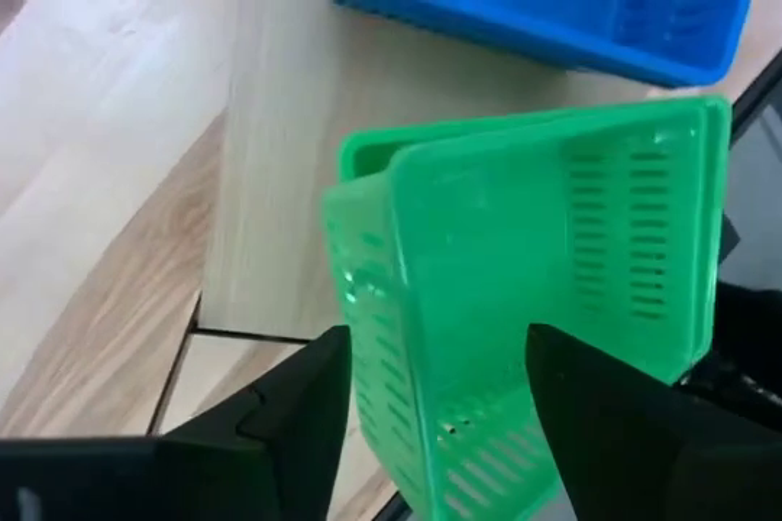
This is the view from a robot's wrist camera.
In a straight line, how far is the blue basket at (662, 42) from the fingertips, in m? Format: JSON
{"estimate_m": 0.165}
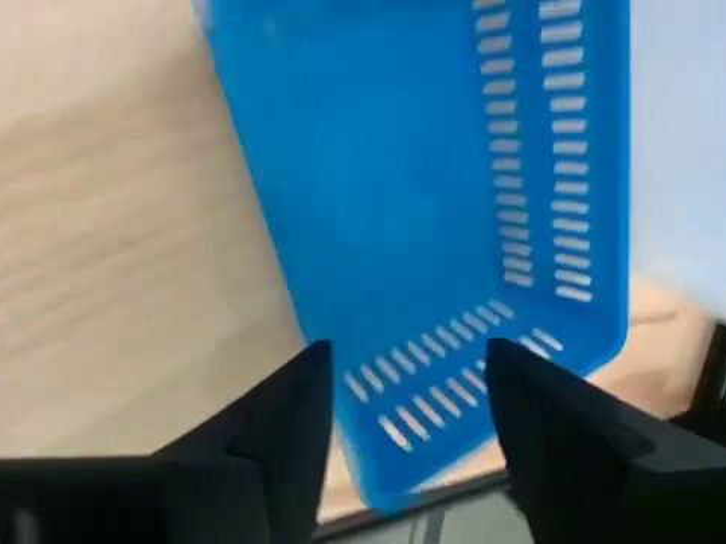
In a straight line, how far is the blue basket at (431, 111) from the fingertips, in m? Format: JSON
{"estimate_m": 0.102}
